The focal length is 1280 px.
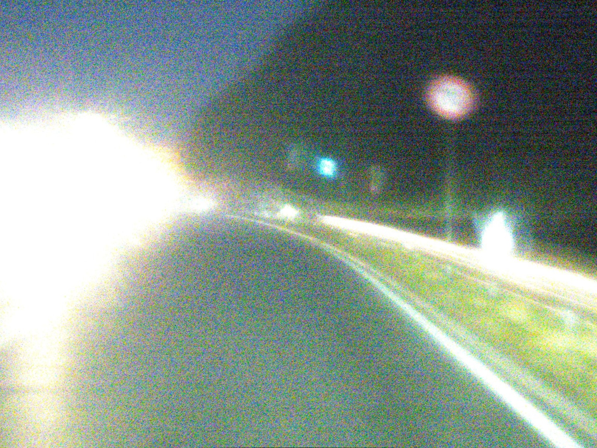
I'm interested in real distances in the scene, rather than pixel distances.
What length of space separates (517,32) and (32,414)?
11976 millimetres

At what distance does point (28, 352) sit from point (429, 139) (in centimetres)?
862

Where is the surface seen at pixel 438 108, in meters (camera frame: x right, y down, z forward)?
(2.10, -1.72, 19.15)

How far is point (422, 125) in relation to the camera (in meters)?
19.2

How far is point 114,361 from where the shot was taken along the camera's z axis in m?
11.5

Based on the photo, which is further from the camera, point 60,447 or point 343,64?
point 343,64

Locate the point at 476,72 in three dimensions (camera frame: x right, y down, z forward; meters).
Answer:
(2.64, -2.24, 19.04)

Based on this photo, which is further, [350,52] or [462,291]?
[350,52]

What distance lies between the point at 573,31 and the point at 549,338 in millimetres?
8353

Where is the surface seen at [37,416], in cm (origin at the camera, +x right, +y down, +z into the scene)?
(-183, 134, 896)

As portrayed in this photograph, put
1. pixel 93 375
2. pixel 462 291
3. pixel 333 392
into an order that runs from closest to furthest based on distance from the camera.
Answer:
1. pixel 333 392
2. pixel 93 375
3. pixel 462 291

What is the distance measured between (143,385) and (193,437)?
7.61 feet

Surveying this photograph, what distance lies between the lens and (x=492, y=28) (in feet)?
62.0

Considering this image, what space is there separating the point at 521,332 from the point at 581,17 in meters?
8.18

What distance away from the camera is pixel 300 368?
11.5 meters

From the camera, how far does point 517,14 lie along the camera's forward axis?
61.9ft

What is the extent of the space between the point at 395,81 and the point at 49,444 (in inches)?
485

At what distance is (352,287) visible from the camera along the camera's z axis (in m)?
19.4

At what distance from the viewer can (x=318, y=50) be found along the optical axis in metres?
19.2

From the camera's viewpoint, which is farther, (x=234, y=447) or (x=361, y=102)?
(x=361, y=102)

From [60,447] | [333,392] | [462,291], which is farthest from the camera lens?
[462,291]

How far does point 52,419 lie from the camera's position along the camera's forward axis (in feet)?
28.2

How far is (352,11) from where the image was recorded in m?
19.0
